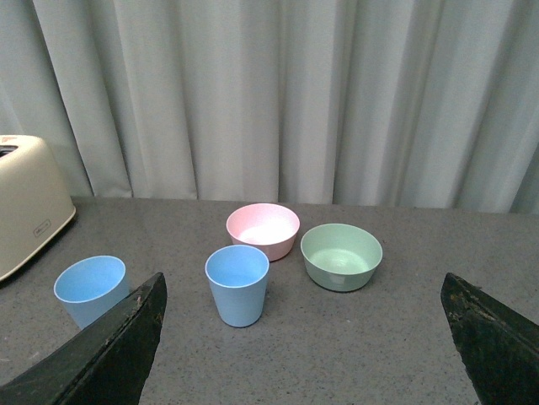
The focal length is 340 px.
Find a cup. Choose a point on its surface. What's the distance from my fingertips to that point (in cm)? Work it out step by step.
Where the fingertips would meet: at (296, 282), depth ≈ 10.0 cm
Cup: at (237, 269), depth ≈ 45.0 cm
Forward = object depth − fingertip depth = 45.0 − 10.0 = 35.0 cm
Right of the fingertips ≈ -5.2 cm
Down from the fingertips ≈ 6.2 cm
Total distance = √(forward² + right² + down²) = √(35.0² + (-5.2)² + 6.2²) = 35.9 cm
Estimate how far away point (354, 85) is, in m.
0.614
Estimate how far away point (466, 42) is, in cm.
54.5
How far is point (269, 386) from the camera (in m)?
0.360
